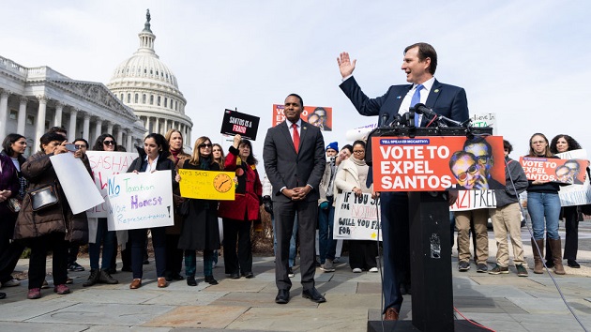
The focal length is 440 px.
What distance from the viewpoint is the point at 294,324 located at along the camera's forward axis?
3.34m

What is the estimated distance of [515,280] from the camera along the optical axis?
5773 mm

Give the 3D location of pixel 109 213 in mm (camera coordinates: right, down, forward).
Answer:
(-2311, 588, 5508)

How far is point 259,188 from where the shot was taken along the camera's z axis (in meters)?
6.84

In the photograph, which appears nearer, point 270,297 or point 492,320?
point 492,320

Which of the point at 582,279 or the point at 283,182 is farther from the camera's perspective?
the point at 582,279

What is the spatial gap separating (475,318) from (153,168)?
4.09 meters

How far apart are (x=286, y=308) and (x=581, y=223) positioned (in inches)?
1418

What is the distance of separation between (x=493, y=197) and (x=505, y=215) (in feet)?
1.18

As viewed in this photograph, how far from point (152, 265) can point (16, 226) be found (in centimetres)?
301

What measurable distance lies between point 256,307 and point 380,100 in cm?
215

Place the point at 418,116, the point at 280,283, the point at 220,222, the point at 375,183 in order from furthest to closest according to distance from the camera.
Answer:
the point at 220,222 → the point at 280,283 → the point at 418,116 → the point at 375,183

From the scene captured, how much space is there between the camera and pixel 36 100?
5941cm

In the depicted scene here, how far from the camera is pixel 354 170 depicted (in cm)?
700

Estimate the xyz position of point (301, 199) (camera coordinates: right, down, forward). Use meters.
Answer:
(0.06, 0.34, 4.56)

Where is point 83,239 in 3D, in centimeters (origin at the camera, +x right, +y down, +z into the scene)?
(-241, 84, 507)

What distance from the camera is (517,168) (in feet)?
21.5

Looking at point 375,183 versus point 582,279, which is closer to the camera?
point 375,183

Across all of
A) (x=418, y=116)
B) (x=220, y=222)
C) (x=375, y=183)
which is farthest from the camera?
(x=220, y=222)

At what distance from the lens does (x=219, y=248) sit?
5754mm

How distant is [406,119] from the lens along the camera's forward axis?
2.67 m

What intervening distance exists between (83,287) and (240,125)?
401cm

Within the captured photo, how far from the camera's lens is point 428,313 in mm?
2510
